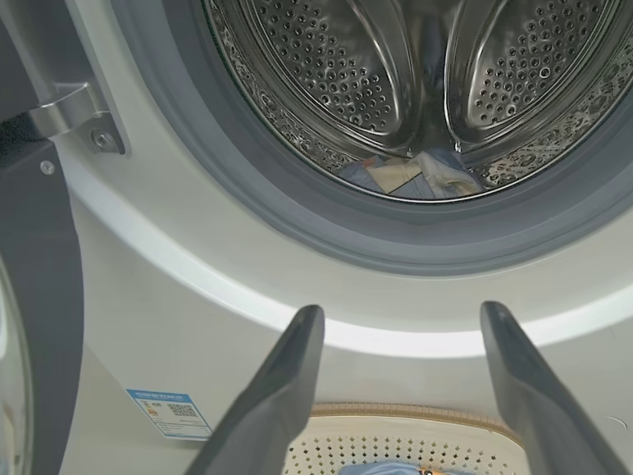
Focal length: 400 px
- Guess how far the basket at (403, 440) is from the lens.
1: 84 centimetres
2: 39 centimetres
3: 178 centimetres
- 2
- What is the distance between the camera and the point at (548, 0)?
1: 23 centimetres
2: 39 centimetres
- 2
- Which is the more faraway one, the steel drum at (436, 62) or the point at (155, 445)?
1: the point at (155, 445)
2: the steel drum at (436, 62)
- 1
- Give me the range from the camera to the point at (430, 272).
1: 111 centimetres
2: 28 centimetres
3: 56 centimetres
4: 14 centimetres
- 2
- How far off is the point at (388, 33) from whoever took this picture?
1: 24 centimetres
2: 45 centimetres
- 2
- Is the distance from the camera to the point at (562, 240) smaller than the distance from the camera to the point at (390, 321)?
1: Yes
2: No
- 1
- Can you tell how far the point at (475, 291) is from the camera?
1: 29 centimetres
2: 60 centimetres
- 1
- How distant is the steel drum at (436, 62) from the basket at (403, 440)?
1: 7 centimetres
2: 23 centimetres
3: 41 centimetres
4: 13 centimetres
- 3
